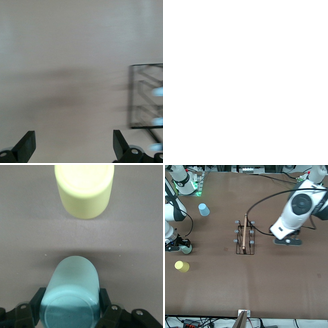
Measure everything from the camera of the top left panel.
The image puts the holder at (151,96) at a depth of 17.4 in.
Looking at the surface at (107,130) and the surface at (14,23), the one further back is the surface at (107,130).
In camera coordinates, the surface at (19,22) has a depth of 15.9 in.
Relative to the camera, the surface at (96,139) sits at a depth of 19.3 in.
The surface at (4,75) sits 17.6 in from the camera.
